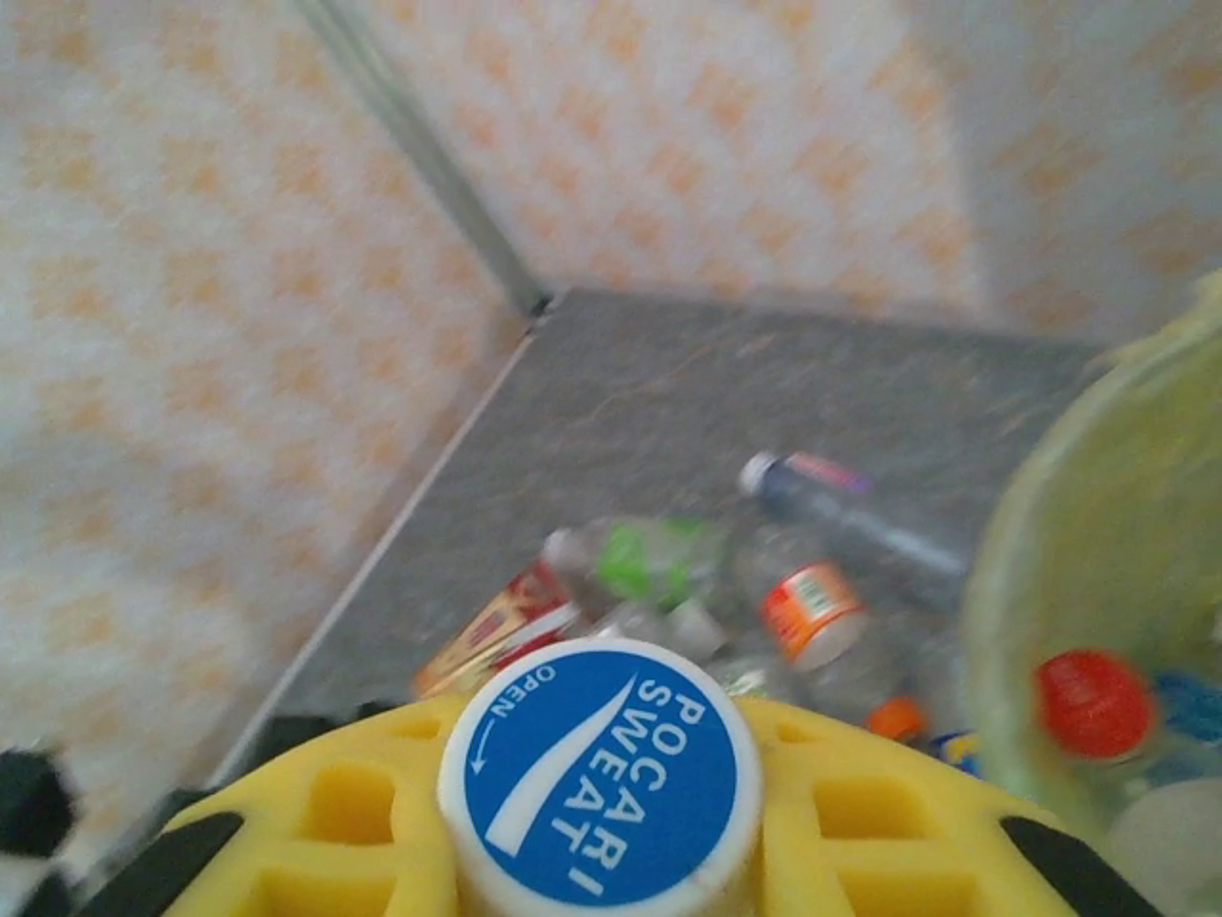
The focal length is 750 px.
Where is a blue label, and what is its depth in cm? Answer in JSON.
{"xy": [600, 759], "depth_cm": 7.2}
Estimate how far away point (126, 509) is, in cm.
64.4
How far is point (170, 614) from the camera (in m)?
0.693
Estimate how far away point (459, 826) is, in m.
0.065
